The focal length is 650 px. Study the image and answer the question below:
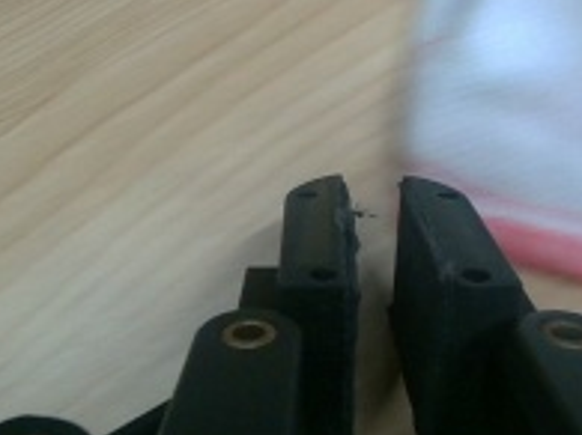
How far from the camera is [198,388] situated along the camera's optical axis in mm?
61

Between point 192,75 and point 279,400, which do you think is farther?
point 192,75

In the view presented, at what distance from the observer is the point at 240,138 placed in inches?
5.11

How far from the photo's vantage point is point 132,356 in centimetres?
11.4

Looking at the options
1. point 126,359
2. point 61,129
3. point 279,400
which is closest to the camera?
point 279,400

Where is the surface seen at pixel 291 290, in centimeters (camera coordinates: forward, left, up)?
(7.4, 0.0, -0.8)

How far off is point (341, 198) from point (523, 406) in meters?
0.041

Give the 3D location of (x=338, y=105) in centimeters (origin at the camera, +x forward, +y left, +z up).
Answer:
(13.0, -1.0, 2.3)

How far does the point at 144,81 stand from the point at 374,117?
0.164 ft

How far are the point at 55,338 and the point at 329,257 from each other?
6.3 centimetres

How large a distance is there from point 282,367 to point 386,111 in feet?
0.246

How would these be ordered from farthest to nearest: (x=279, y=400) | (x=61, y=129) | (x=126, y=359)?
(x=61, y=129)
(x=126, y=359)
(x=279, y=400)

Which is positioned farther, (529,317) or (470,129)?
(470,129)

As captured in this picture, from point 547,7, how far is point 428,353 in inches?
3.55

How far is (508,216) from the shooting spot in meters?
0.107

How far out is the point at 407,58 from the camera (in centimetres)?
13.2

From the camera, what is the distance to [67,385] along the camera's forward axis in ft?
0.373

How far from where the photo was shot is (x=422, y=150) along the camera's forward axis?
123 mm

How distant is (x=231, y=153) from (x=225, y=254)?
0.071 ft

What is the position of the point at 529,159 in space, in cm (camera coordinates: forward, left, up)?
(11.9, -4.5, 1.1)

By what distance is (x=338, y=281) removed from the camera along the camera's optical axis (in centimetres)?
7.5

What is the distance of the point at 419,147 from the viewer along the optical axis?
12.3 centimetres
